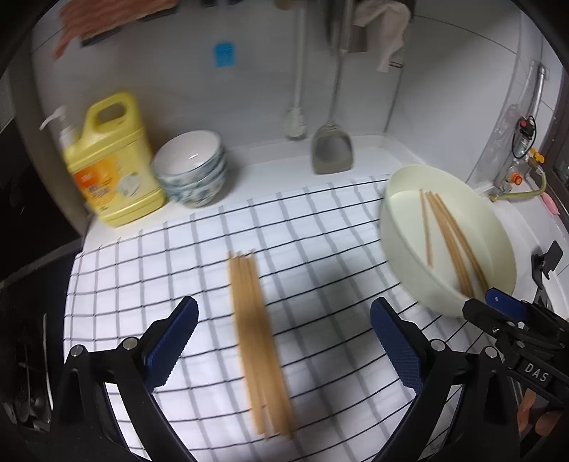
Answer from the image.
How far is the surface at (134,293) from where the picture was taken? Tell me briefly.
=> Relative to the camera, the surface at (134,293) sits at a depth of 0.248 metres.
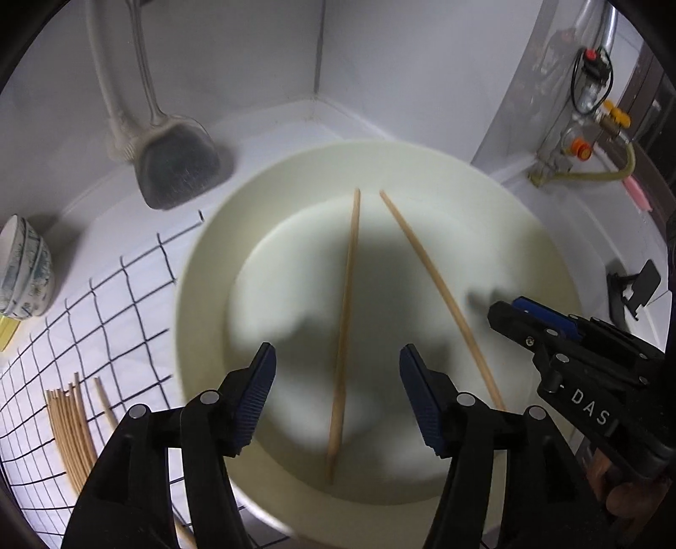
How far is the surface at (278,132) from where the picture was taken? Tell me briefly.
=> Relative to the camera, the surface at (278,132) sits at a depth of 0.324 metres.
